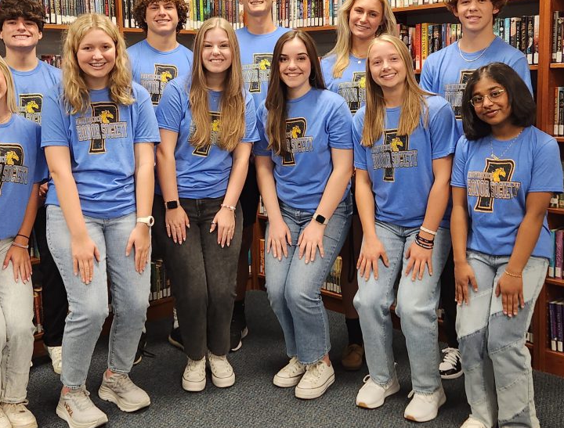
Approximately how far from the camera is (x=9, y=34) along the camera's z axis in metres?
3.09

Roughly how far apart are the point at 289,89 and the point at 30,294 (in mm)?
1318

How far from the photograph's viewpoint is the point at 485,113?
8.35 feet

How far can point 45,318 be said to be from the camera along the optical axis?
323 centimetres

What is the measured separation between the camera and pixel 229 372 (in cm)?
312

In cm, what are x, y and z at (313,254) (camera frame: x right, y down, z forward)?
(13, 16, 297)

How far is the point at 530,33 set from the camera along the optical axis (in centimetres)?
330

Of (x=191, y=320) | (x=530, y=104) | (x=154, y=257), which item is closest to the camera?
(x=530, y=104)

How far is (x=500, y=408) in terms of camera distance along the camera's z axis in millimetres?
2584

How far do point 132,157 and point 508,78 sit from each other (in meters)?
1.39

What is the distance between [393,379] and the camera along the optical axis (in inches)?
117

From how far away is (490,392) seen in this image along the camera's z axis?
2.64 metres

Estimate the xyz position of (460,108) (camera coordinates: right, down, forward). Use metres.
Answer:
(0.75, -0.44, 3.10)

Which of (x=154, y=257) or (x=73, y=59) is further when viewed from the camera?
(x=154, y=257)

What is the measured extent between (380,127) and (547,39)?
3.11ft

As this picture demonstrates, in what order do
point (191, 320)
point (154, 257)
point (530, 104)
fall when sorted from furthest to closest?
point (154, 257) → point (191, 320) → point (530, 104)

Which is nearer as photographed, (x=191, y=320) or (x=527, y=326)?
(x=527, y=326)

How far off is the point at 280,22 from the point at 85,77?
1923mm

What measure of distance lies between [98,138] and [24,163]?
29cm

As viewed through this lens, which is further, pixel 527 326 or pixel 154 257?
pixel 154 257

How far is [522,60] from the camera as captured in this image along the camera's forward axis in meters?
2.99

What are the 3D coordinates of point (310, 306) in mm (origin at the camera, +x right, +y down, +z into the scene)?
(115, 375, 2968)

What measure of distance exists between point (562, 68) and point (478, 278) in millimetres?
1225
